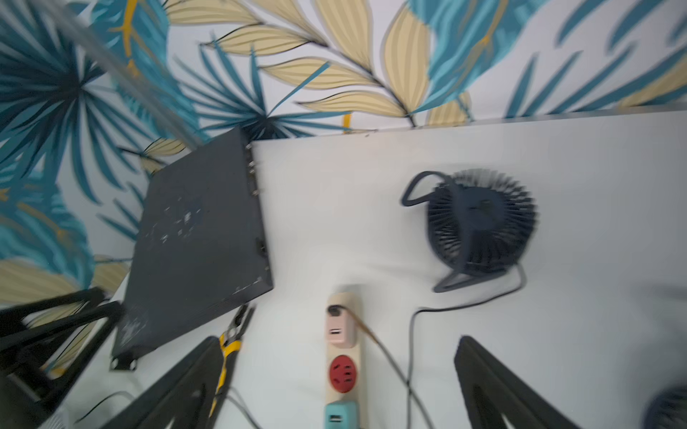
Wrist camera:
Input: What distance separates pixel (x=164, y=185) from the camera?
[1] 635 mm [2] 1310 mm
Output: [1]
Input: What distance separates pixel (x=162, y=175) from the camera?
[1] 368 mm [2] 666 mm [3] 2181 mm [4] 1206 mm
Output: [2]
Input: What distance separates pixel (x=172, y=328) from the camera?
[1] 856 mm [2] 407 mm [3] 92 mm [4] 194 mm
Output: [2]
Input: What distance separates pixel (x=89, y=125) from the camera?
[1] 545 mm [2] 323 mm
Output: [1]
Input: What distance separates pixel (x=534, y=341) from the camera?
[1] 143 mm [2] 281 mm
Output: [2]
Input: What distance separates pixel (x=563, y=163) from the camera?
[1] 111 mm [2] 376 mm [3] 204 mm [4] 60 mm
Output: [2]
